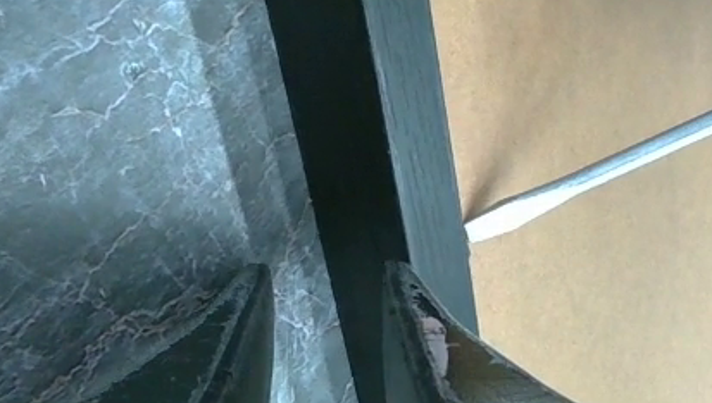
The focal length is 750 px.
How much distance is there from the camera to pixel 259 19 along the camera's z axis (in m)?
0.144

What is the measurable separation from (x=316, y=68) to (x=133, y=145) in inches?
1.48

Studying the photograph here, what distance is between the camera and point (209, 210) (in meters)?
0.141

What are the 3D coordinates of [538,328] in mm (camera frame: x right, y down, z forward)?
(51, 35, 211)

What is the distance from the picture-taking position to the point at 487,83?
18.0 cm

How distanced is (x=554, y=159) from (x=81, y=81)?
13.2cm

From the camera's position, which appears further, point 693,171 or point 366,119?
point 693,171

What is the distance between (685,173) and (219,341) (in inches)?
9.18

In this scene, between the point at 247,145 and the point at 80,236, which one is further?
the point at 247,145

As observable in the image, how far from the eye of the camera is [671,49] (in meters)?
0.259

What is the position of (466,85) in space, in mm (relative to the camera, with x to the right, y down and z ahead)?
(26, -27, 174)

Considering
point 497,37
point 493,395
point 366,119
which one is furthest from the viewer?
point 497,37

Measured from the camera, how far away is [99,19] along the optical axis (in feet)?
0.393

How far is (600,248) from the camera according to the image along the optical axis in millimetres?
236

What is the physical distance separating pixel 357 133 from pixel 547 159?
8.0 cm

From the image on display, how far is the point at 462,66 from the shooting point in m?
0.172

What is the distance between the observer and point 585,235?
0.227 meters
